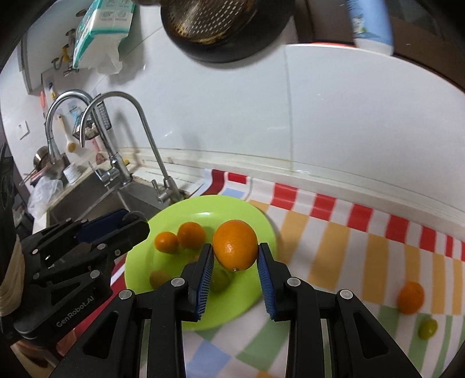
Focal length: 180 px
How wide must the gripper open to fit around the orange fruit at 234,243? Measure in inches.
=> 1.2
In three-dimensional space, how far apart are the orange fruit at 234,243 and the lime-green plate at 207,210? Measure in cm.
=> 19.4
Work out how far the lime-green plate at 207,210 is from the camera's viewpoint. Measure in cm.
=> 29.7
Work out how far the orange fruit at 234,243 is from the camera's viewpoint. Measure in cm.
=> 10.9
